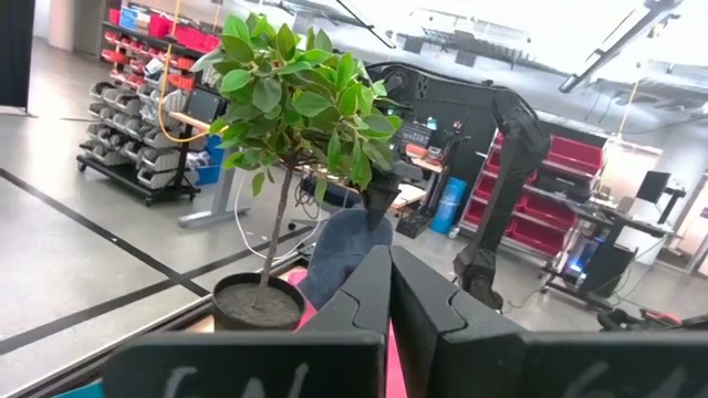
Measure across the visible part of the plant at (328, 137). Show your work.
True size ≈ 22.3 cm
Opposite edges: (224, 165), (399, 119)
Apparent size = √((399 - 224)² + (165 - 119)²) = 181 px
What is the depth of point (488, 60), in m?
4.89
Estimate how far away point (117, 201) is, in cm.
304.4
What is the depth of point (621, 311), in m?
2.33
